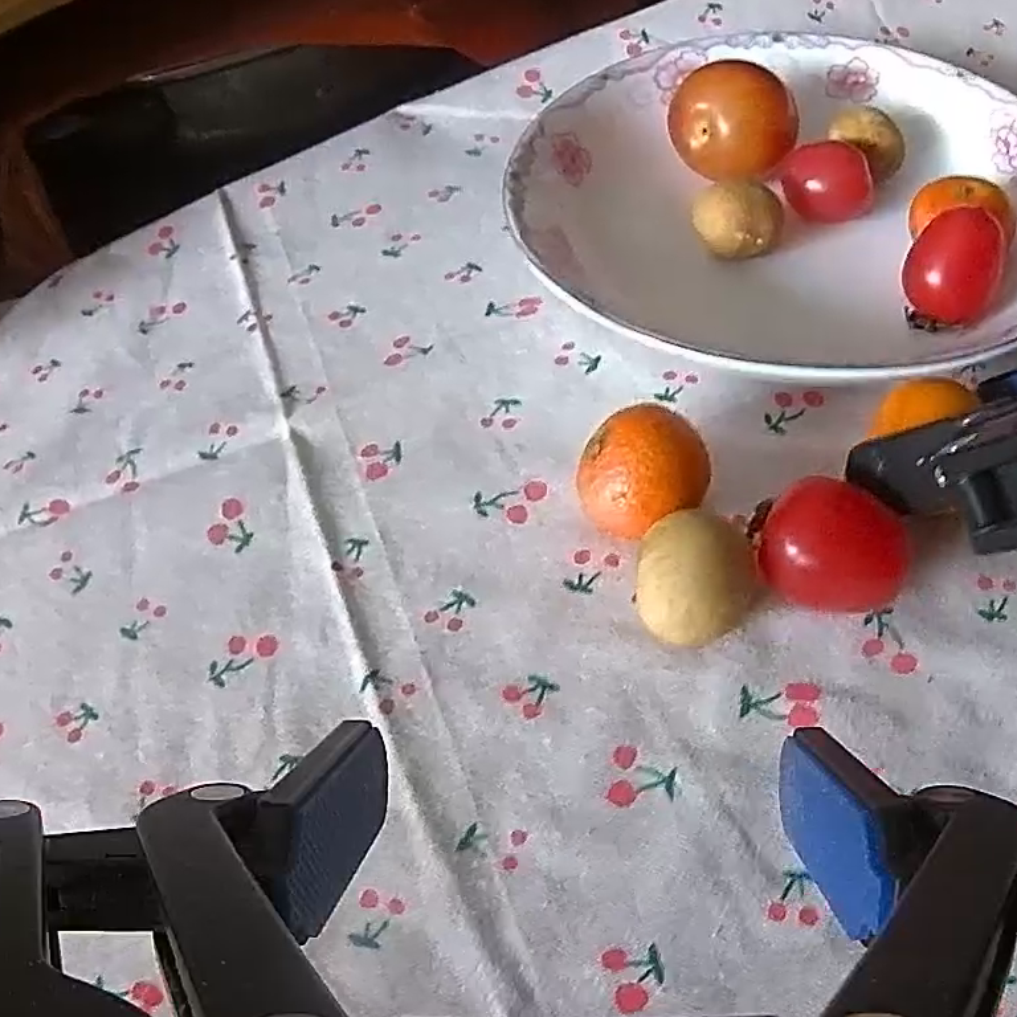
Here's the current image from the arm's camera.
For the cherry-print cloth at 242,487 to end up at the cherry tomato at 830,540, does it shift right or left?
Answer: Right
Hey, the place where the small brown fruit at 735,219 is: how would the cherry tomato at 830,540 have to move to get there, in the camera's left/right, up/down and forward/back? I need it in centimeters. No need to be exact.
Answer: Left: 1 cm / up: 9 cm / forward: 7 cm
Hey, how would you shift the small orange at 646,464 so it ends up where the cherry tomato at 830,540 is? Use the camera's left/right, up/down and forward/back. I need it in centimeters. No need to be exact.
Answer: Right: 4 cm / down: 2 cm / back: 1 cm
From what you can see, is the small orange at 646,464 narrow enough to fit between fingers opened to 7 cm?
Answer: Yes
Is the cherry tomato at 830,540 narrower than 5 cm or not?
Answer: Yes
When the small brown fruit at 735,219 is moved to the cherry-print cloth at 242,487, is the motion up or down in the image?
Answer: Down
